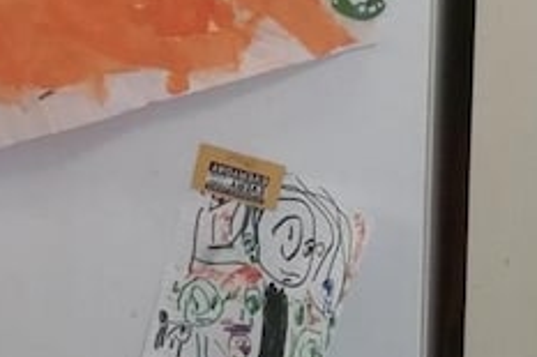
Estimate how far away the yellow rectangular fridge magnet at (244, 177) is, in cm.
170.0
